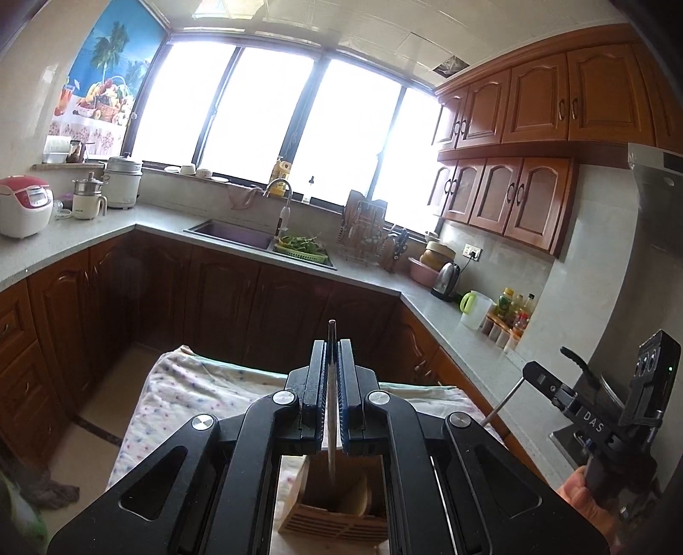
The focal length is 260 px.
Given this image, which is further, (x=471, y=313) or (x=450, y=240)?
(x=450, y=240)

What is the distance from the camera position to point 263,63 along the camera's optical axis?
1.46 meters

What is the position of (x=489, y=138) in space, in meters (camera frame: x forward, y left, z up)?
(1.007, -0.812, 0.716)

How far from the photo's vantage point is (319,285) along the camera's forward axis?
1.27 m

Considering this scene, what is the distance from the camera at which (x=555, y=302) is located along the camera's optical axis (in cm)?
71.8

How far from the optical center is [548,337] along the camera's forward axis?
2.332ft

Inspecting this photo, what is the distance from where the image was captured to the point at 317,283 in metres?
1.26

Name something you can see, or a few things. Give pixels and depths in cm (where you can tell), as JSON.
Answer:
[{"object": "dish rack", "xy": [363, 231], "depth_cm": 158.3}, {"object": "sink", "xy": [230, 232], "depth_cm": 151.2}, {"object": "grey L-shaped counter", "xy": [170, 222], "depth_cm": 123.4}, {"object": "kettle", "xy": [446, 279], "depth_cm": 143.0}, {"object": "rice cooker", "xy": [23, 205]}, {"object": "wooden utensil holder", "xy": [337, 518]}]

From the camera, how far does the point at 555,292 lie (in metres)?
0.73

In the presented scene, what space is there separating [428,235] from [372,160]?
2.300ft

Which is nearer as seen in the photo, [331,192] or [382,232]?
[382,232]

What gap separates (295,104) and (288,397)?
2033 millimetres

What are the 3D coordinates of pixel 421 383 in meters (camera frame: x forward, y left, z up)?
(0.950, -0.370, -0.410)

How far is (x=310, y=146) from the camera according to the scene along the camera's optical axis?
1725mm

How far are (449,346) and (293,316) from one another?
762 mm

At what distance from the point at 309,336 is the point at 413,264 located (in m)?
0.86

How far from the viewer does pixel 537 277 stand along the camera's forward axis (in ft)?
3.36

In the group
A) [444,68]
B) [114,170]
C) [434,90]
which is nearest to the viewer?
[114,170]
